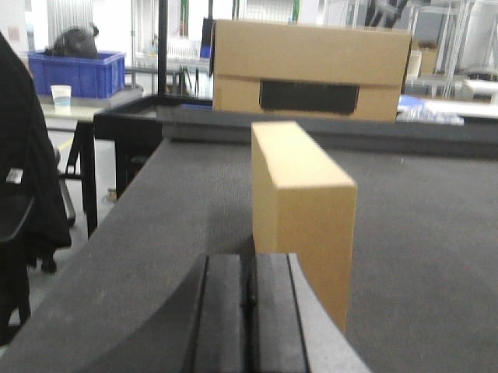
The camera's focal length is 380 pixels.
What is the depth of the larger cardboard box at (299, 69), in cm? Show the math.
True span ≈ 46.7 cm
Opposite edges: (214, 64), (404, 76)
Span in the image = √((404 − 214)² + (76 − 64)²) = 190 px
Depth = focal length × true span ÷ span in the image = 380 × 46.7 ÷ 190 = 93.4 cm
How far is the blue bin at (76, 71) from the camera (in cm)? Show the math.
True span ≈ 15.2 cm
Opposite edges: (76, 57), (76, 96)
Span in the image = 96 − 57 = 39 px
Depth = focal length × true span ÷ span in the image = 380 × 15.2 ÷ 39 = 148.1 cm
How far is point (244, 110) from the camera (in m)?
0.957
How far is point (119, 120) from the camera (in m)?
1.334
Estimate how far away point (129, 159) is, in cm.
145.2
